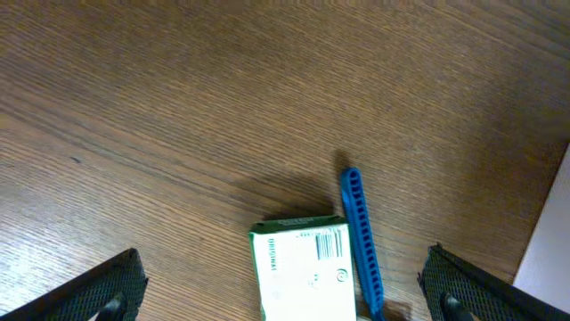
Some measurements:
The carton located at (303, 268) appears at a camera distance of 15.5 centimeters.
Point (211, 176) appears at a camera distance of 18.1 centimeters.
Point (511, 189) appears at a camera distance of 18.6 centimeters.
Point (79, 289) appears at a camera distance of 6.7 centimeters.
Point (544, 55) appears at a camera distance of 18.5 centimeters.
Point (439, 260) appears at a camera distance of 8.5 centimeters.
